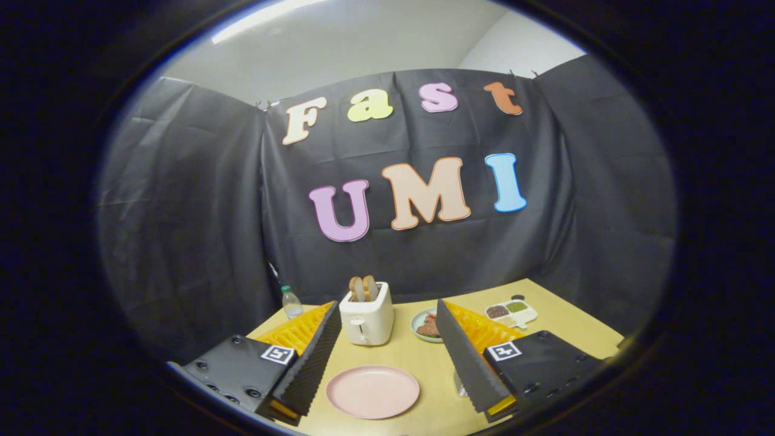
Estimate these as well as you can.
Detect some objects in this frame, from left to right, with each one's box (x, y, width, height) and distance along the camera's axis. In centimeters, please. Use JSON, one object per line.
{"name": "clear plastic bottle", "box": [281, 285, 22, 34], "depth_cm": 51.2}
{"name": "purple letter U", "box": [309, 179, 60, 63], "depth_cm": 91.7}
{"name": "white toaster", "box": [339, 282, 55, 64], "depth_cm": 47.0}
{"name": "bread slice", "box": [349, 276, 14, 26], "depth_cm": 56.8}
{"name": "bread slice", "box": [363, 275, 15, 27], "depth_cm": 57.2}
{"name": "beige letter M", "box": [381, 157, 90, 73], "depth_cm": 84.5}
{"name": "brown meat", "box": [417, 315, 23, 22], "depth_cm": 52.7}
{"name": "blue letter I", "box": [484, 153, 43, 60], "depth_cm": 79.9}
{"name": "white divided tray", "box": [485, 300, 53, 30], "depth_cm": 50.4}

